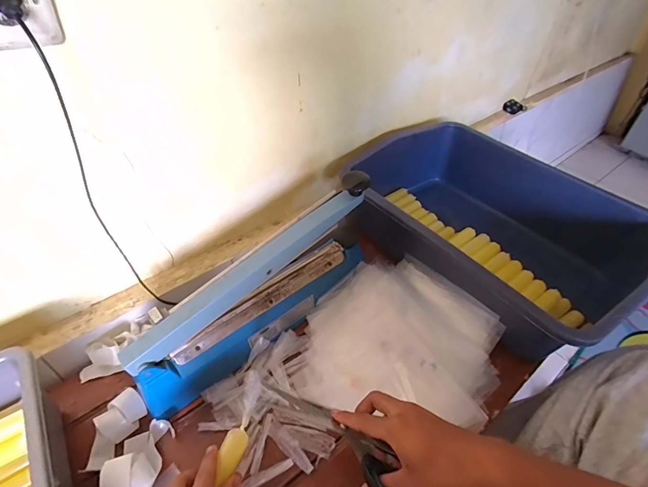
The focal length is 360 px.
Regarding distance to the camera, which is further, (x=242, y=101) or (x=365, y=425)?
(x=242, y=101)

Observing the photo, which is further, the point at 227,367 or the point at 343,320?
the point at 343,320

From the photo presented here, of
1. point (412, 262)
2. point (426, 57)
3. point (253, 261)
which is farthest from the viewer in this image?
point (426, 57)

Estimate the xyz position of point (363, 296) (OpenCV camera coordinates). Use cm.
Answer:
(6.9, 9.0, 61.5)

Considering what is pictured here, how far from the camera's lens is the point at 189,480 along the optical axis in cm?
36.6

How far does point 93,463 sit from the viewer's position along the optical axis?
0.458 metres

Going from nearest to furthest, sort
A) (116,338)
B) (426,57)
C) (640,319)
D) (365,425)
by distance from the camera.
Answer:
1. (365,425)
2. (116,338)
3. (426,57)
4. (640,319)

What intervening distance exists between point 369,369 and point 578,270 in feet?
1.656

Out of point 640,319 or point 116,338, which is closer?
point 116,338

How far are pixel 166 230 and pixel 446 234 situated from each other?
0.541 metres

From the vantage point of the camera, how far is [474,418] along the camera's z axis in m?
0.489

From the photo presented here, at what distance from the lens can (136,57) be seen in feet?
1.484

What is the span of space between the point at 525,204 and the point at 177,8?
2.341 feet

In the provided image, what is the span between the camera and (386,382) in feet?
1.691

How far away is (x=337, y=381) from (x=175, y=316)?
0.806 ft

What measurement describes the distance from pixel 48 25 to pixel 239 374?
0.475 metres

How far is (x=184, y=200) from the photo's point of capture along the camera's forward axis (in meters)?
0.588

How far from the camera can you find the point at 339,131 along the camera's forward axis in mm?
711

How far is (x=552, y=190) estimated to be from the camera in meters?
0.711

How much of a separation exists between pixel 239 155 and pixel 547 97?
118.7 centimetres

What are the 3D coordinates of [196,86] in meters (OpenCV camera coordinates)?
(-0.180, -0.222, 0.512)

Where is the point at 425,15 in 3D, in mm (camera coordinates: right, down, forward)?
(200, -450, 708)

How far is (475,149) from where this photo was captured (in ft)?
2.655
